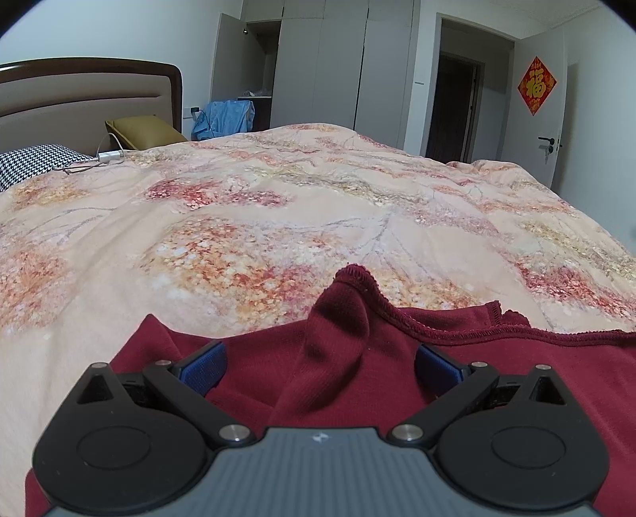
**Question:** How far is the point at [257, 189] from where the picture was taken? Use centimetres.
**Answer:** 38.9

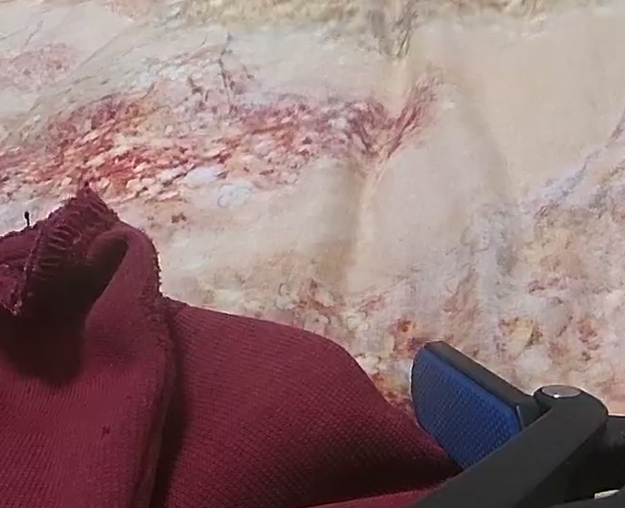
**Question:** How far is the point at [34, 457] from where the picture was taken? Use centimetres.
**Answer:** 12.0

